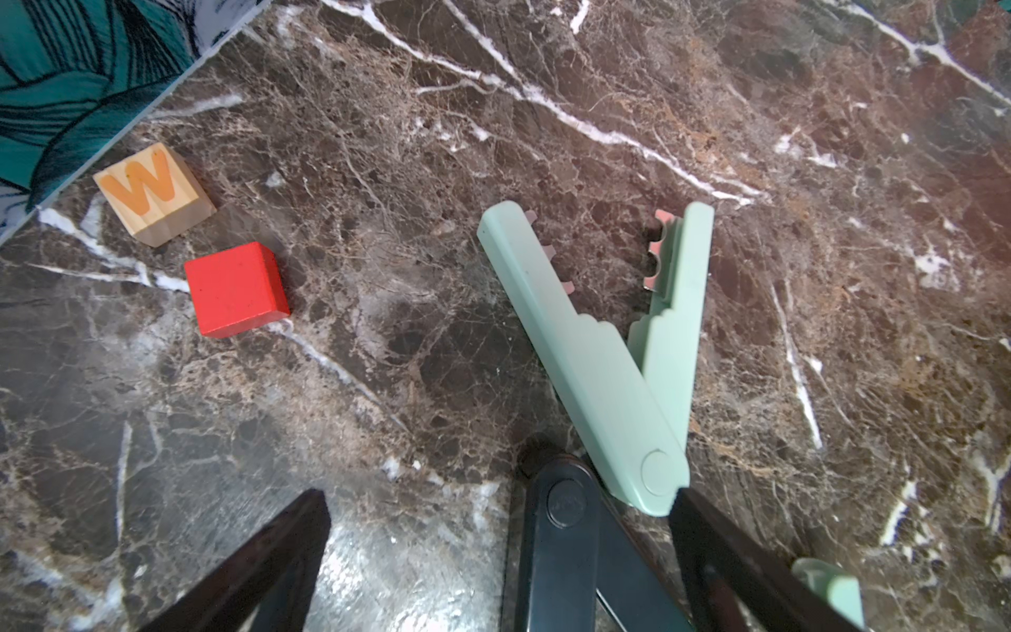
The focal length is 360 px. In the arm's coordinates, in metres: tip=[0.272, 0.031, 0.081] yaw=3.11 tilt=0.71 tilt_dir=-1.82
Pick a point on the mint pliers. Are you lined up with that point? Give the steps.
Mint pliers: at (585, 362)
Where the gripper would land if it went straight down: (470, 459)
Offset right in the image ≈ 0.046 m
Offset up in the image ≈ 0.039 m
Image right, in the arm's axes = (cos(yaw), sin(yaw)) = (cos(3.11), sin(3.11)) = (-1.000, 0.032)
Image up, in the arm's axes = (-sin(yaw), cos(yaw)) = (-0.032, -1.000)
Move = offset right × image right + offset up × image up = 0.046 × (-1.000, 0.032) + 0.039 × (-0.032, -1.000) = (-0.047, -0.038) m
Target = tip + move = (0.272, 0.031) + (-0.047, -0.038) = (0.225, -0.007) m
Distance to move = √((-0.047)² + (-0.038)²) = 0.060 m
Lined up (within 0.02 m)? 0.060 ≥ 0.02, so no
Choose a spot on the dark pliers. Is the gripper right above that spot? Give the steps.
Dark pliers: at (563, 546)
Where the gripper would land if it went straight down: (470, 459)
Offset right in the image ≈ 0.033 m
Offset up in the image ≈ -0.026 m
Image right, in the arm's axes = (cos(yaw), sin(yaw)) = (cos(3.11), sin(3.11)) = (-1.000, 0.032)
Image up, in the arm's axes = (-sin(yaw), cos(yaw)) = (-0.032, -1.000)
Move = offset right × image right + offset up × image up = 0.033 × (-1.000, 0.032) + (-0.026) × (-0.032, -1.000) = (-0.032, 0.027) m
Target = tip + move = (0.272, 0.031) + (-0.032, 0.027) = (0.240, 0.058) m
Distance to move = √((-0.032)² + 0.027²) = 0.042 m
Lined up (within 0.02 m)? 0.042 ≥ 0.02, so no
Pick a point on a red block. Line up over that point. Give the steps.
Red block: at (236, 289)
Where the gripper would land if it went straight down: (470, 459)
Offset right in the image ≈ -0.098 m
Offset up in the image ≈ 0.067 m
Image right, in the arm's axes = (cos(yaw), sin(yaw)) = (cos(3.11), sin(3.11)) = (-1.000, 0.032)
Image up, in the arm's axes = (-sin(yaw), cos(yaw)) = (-0.032, -1.000)
Move = offset right × image right + offset up × image up = -0.098 × (-1.000, 0.032) + 0.067 × (-0.032, -1.000) = (0.096, -0.070) m
Target = tip + move = (0.272, 0.031) + (0.096, -0.070) = (0.368, -0.039) m
Distance to move = √(0.096² + (-0.070)²) = 0.119 m
Lined up before moving (within 0.02 m)? 0.119 ≥ 0.02, so no
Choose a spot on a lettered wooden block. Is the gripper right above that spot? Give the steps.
Lettered wooden block: at (153, 192)
Where the gripper would land if it went straight down: (470, 459)
Offset right in the image ≈ -0.135 m
Offset up in the image ≈ 0.105 m
Image right, in the arm's axes = (cos(yaw), sin(yaw)) = (cos(3.11), sin(3.11)) = (-1.000, 0.032)
Image up, in the arm's axes = (-sin(yaw), cos(yaw)) = (-0.032, -1.000)
Move = offset right × image right + offset up × image up = -0.135 × (-1.000, 0.032) + 0.105 × (-0.032, -1.000) = (0.132, -0.109) m
Target = tip + move = (0.272, 0.031) + (0.132, -0.109) = (0.404, -0.078) m
Distance to move = √(0.132² + (-0.109)²) = 0.171 m
Lined up (within 0.02 m)? 0.171 ≥ 0.02, so no
